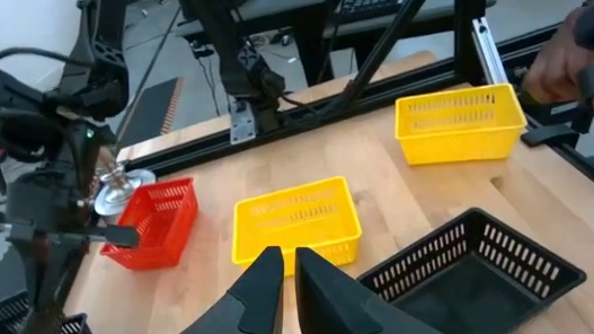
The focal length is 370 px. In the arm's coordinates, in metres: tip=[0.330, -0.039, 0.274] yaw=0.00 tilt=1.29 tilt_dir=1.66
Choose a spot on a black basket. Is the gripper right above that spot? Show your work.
Black basket: pixel (475, 279)
Where the gripper would land: below the image
Gap right in the image: about 0.145 m
Gap up in the image: about 0.180 m
Image right, in the arm's axes = (cos(yaw), sin(yaw)) = (cos(0.00), sin(0.00)) = (1.000, 0.000)
Image up, in the arm's axes = (-sin(yaw), cos(yaw)) = (0.000, 1.000)
Move = gap right * image right + gap up * image up = 0.145 * (1.000, 0.000) + 0.180 * (0.000, 1.000) = (0.145, 0.180) m
New position = tip + move = (0.330, -0.039) + (0.145, 0.180) = (0.475, 0.141) m
Length of the move = sqrt(0.145^2 + 0.180^2) = 0.231 m
Lined up (within 0.02 m)? 0.231 >= 0.02, so no
